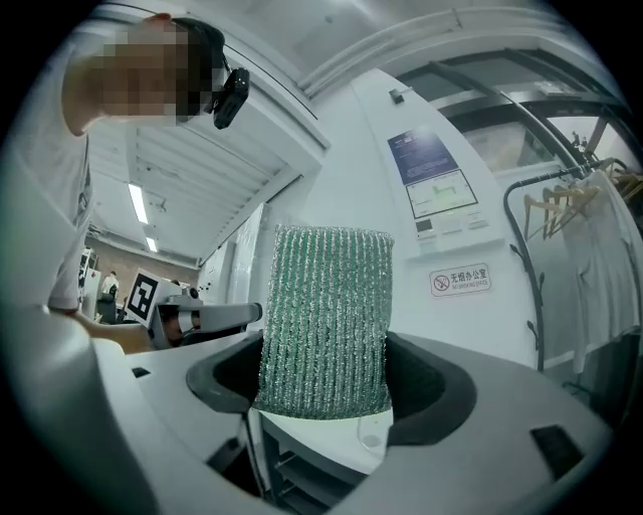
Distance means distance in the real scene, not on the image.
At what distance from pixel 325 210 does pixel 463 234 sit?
887 millimetres

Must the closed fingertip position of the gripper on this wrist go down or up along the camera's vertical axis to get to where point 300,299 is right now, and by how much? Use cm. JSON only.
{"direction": "up", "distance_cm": 2.6}

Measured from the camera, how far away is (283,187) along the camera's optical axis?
1704mm

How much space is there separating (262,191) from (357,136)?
1374 millimetres

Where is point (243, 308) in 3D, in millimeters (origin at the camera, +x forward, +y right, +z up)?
(160, -93, -59)

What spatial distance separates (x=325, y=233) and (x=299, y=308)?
55 millimetres

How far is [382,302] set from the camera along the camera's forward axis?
0.10 m

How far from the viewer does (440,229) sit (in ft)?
1.79

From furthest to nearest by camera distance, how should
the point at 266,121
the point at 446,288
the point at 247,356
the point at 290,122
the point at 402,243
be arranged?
the point at 290,122
the point at 266,121
the point at 402,243
the point at 446,288
the point at 247,356

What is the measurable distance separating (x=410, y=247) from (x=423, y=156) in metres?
0.56

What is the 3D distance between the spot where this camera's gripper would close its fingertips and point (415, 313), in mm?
636

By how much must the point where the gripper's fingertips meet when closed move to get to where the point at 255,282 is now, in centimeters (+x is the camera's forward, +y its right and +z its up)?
(56.4, -31.0, -6.1)

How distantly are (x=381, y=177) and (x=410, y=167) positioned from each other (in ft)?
0.64

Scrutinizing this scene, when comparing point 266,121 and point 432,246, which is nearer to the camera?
point 432,246

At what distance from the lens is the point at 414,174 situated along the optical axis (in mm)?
685

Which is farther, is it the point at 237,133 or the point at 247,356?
the point at 237,133

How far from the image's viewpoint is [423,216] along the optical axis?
60.9cm

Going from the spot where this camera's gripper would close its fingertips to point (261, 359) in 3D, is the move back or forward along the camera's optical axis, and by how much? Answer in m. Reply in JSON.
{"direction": "back", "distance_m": 0.019}

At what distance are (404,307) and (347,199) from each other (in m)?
0.76

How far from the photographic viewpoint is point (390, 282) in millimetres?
101

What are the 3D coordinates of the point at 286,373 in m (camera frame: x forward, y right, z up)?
(0.082, -0.023, -0.074)

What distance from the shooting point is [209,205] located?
2.07 metres

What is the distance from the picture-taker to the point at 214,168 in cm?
148.6

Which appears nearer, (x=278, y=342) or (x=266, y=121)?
(x=278, y=342)

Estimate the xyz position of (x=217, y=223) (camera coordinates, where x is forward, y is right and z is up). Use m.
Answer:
(2.553, -2.049, 0.661)

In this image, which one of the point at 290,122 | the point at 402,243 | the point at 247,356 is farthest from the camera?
the point at 290,122

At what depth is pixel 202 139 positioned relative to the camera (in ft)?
3.62
